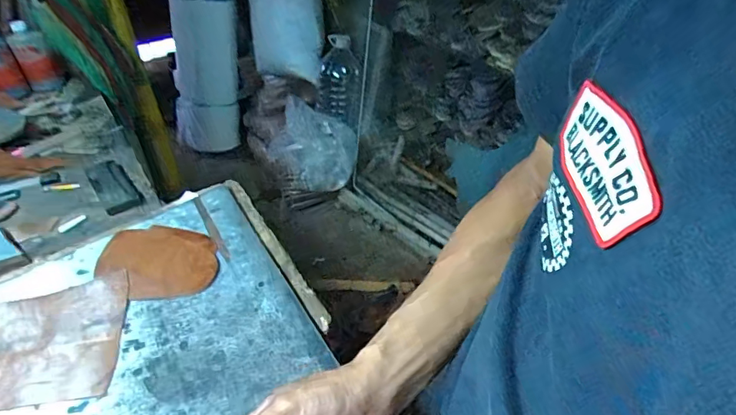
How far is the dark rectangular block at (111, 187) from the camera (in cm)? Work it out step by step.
Opposite edges: (101, 161), (127, 210)
Real span ≈ 9.1 cm
Span in pixels = √((127 − 101)² + (210 − 161)²) = 55 px
Focal length ≈ 470 px
Distance = focal length × real span ÷ span in pixels = 470 × 9.1 ÷ 55 = 77.8 cm
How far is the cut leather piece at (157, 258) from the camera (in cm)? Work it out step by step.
Opposite edges: (95, 266), (218, 258)
Real span ≈ 16.1 cm
Span in pixels = √((218 − 95)² + (266 − 258)²) = 123 px
Distance = focal length × real span ÷ span in pixels = 470 × 16.1 ÷ 123 = 61.5 cm
